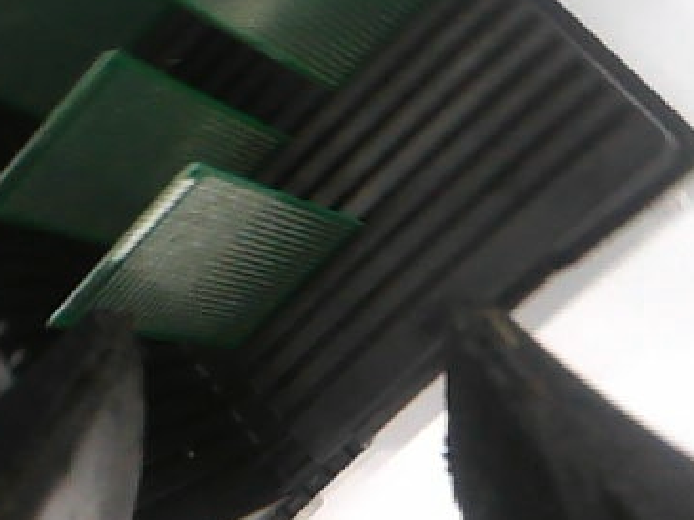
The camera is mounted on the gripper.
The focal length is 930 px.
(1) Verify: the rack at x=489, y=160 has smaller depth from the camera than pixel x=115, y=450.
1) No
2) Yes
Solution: 1) No
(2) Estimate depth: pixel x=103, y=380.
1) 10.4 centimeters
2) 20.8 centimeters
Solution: 1) 10.4 centimeters
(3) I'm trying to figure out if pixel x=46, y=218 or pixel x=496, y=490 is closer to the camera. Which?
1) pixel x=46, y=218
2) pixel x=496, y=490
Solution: 2) pixel x=496, y=490
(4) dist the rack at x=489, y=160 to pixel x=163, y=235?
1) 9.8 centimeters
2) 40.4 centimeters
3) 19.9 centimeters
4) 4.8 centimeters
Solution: 1) 9.8 centimeters
